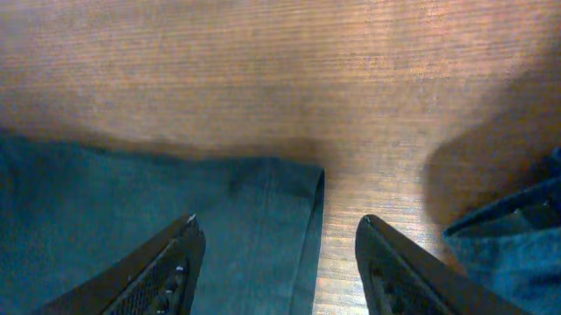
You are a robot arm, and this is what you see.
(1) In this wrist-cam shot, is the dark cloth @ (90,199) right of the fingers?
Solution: Nope.
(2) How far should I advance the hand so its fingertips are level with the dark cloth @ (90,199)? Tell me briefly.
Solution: Roughly 5.9 centimetres.
